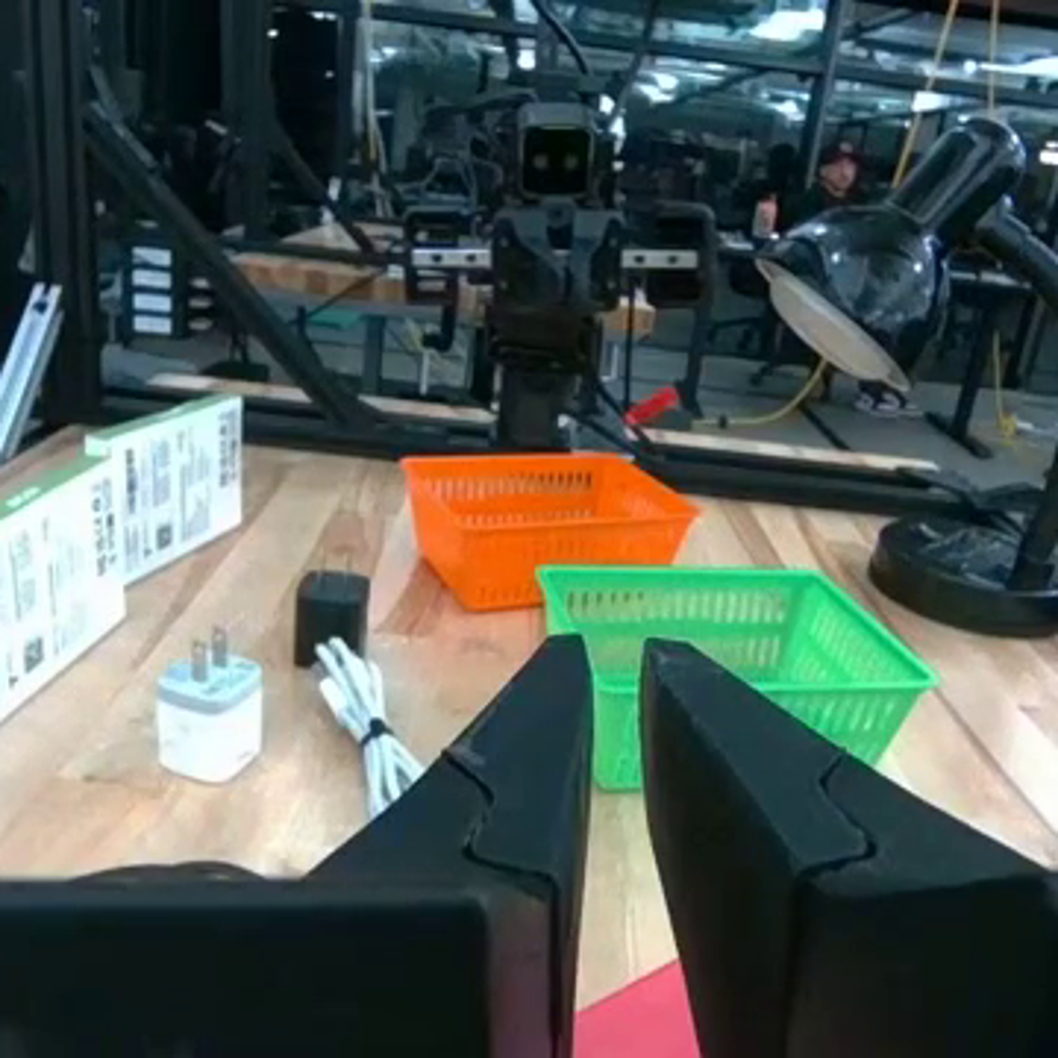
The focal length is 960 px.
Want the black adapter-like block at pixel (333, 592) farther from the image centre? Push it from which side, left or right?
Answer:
Right
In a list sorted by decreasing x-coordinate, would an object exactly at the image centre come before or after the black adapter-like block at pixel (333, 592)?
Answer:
Before
